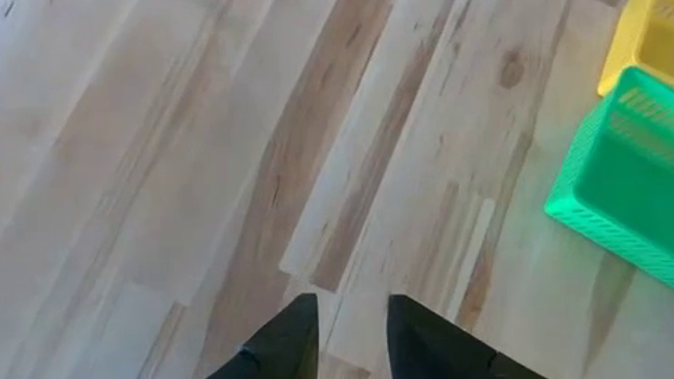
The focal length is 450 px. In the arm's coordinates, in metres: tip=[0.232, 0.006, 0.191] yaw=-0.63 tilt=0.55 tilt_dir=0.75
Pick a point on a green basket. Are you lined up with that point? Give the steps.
Green basket: pixel (657, 186)
Going straight down, the gripper lands at: (300, 322)
Gap right in the image ≈ 0.288 m
Gap up in the image ≈ 0.106 m
Image right, in the arm's axes = (cos(yaw), sin(yaw)) = (cos(-0.63), sin(-0.63)) = (0.808, -0.589)
Image up, in the arm's axes = (-sin(yaw), cos(yaw)) = (0.589, 0.808)
Move = gap right × image right + gap up × image up = 0.288 × (0.808, -0.589) + 0.106 × (0.589, 0.808) = (0.295, -0.084) m
Target = tip + move = (0.232, 0.006) + (0.295, -0.084) = (0.527, -0.078) m
Length of the move = √(0.295² + (-0.084)²) = 0.307 m
Lined up (within 0.02 m)? 0.307 ≥ 0.02, so no
